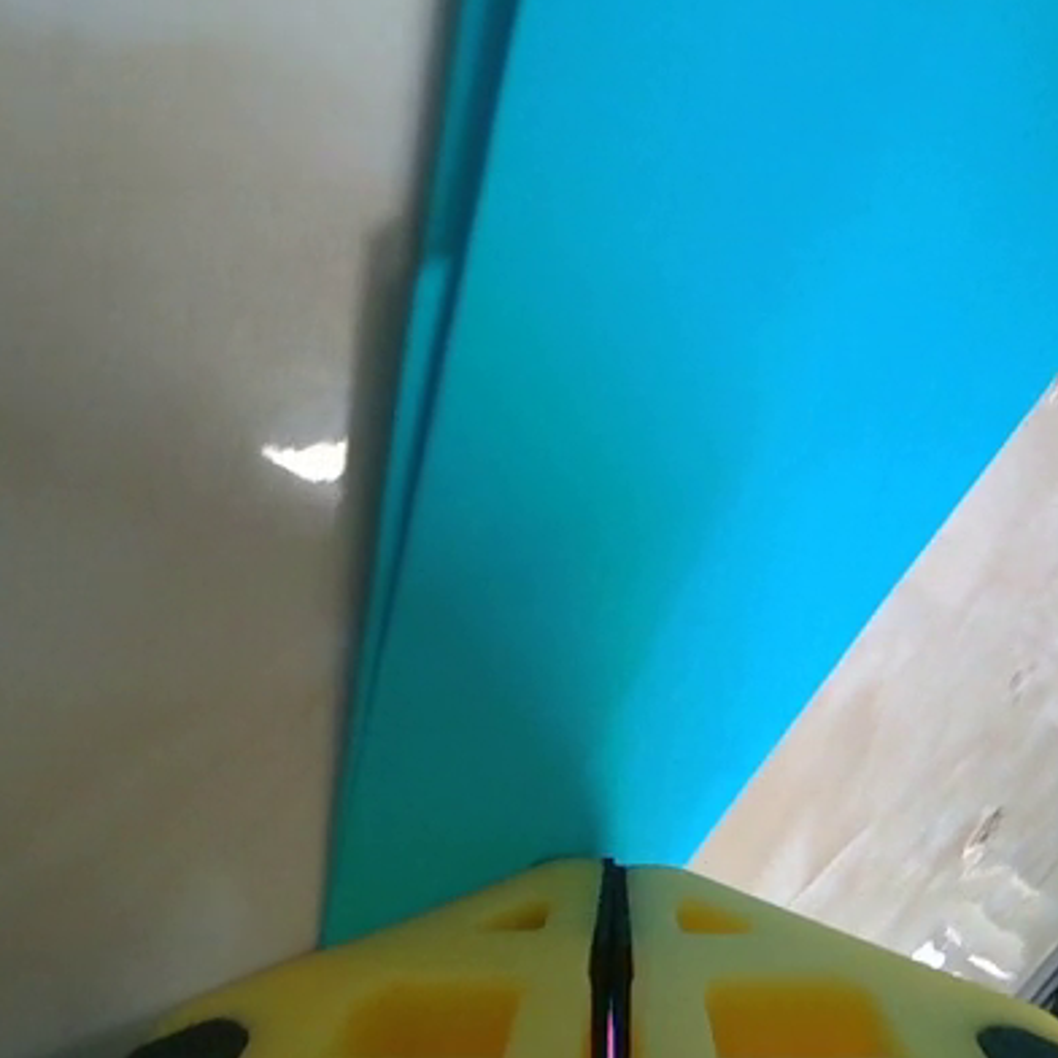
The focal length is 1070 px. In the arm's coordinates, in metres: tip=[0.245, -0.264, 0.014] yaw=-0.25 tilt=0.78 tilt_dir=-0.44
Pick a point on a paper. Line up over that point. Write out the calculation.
Paper: pixel (808, 357)
Going straight down, the gripper lands at: (584, 892)
Gap right in the image ≈ 0.024 m
Gap up in the image ≈ 0.045 m
Image right, in the arm's axes = (cos(yaw), sin(yaw)) = (cos(-0.25), sin(-0.25)) = (0.969, -0.247)
Image up, in the arm's axes = (-sin(yaw), cos(yaw)) = (0.247, 0.969)
Move = gap right · image right + gap up · image up = 0.024 · (0.969, -0.247) + 0.045 · (0.247, 0.969) = (0.034, 0.038) m
New position = tip + move = (0.245, -0.264) + (0.034, 0.038) = (0.279, -0.226) m
Length of the move = √(0.034² + 0.038²) = 0.051 m
Lined up already (within 0.02 m)? 0.051 ≥ 0.02, so no
